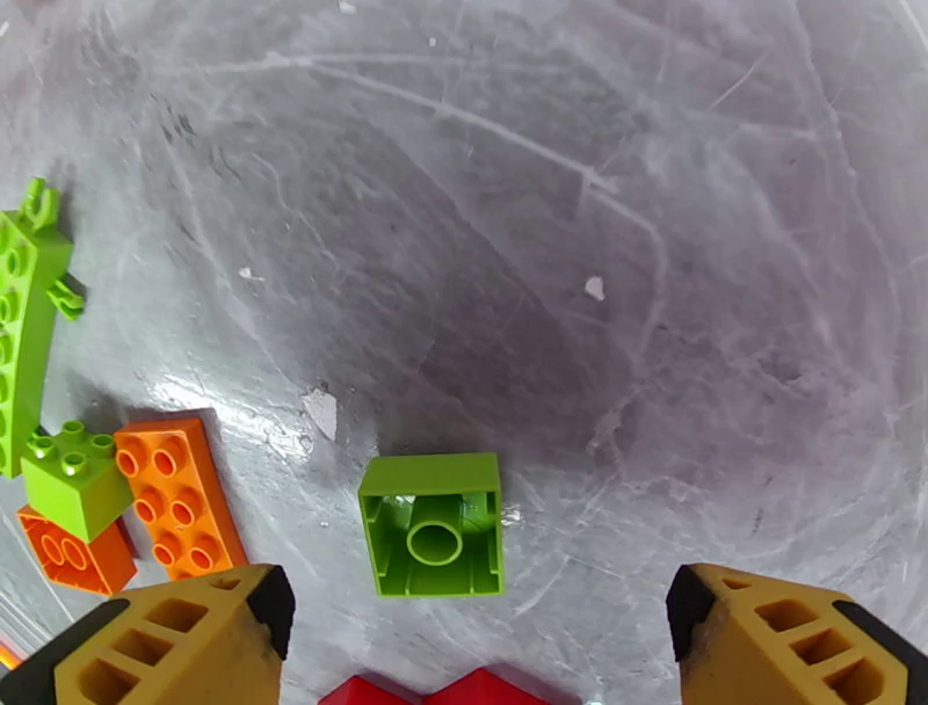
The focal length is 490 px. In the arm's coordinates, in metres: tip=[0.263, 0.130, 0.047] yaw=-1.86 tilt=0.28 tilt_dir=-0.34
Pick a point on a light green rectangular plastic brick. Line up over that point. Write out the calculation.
Light green rectangular plastic brick: pixel (429, 508)
Spot straight below the gripper: (484, 547)
Offset right in the image ≈ -0.012 m
Offset up in the image ≈ 0.010 m
Image right, in the arm's axes = (cos(yaw), sin(yaw)) = (cos(-1.86), sin(-1.86)) = (-0.285, -0.958)
Image up, in the arm's axes = (-sin(yaw), cos(yaw)) = (0.958, -0.285)
Move = offset right * image right + offset up * image up = -0.012 * (-0.285, -0.958) + 0.010 * (0.958, -0.285) = (0.013, 0.009) m
New position = tip + move = (0.263, 0.130) + (0.013, 0.009) = (0.276, 0.139) m
Length of the move = sqrt(0.013^2 + 0.009^2) = 0.016 m
Lined up before moving (within 0.02 m)? 0.016 < 0.02, so yes
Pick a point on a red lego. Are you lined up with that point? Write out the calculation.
Red lego: pixel (478, 689)
Spot straight below the gripper: (484, 547)
Offset right in the image ≈ -0.002 m
Offset up in the image ≈ -0.071 m
Image right, in the arm's axes = (cos(yaw), sin(yaw)) = (cos(-1.86), sin(-1.86)) = (-0.285, -0.958)
Image up, in the arm's axes = (-sin(yaw), cos(yaw)) = (0.958, -0.285)
Move = offset right * image right + offset up * image up = -0.002 * (-0.285, -0.958) + (-0.071) * (0.958, -0.285) = (-0.067, 0.022) m
New position = tip + move = (0.263, 0.130) + (-0.067, 0.022) = (0.196, 0.152) m
Length of the move = sqrt((-0.067)^2 + 0.022^2) = 0.071 m
Lined up (within 0.02 m)? 0.071 >= 0.02, so no
